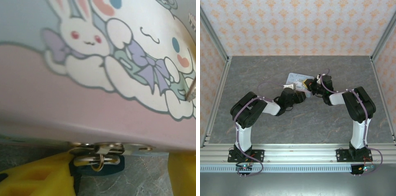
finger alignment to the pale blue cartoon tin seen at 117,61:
left 0.2 cm and up 6.1 cm
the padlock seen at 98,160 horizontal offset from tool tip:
left 1.2 cm
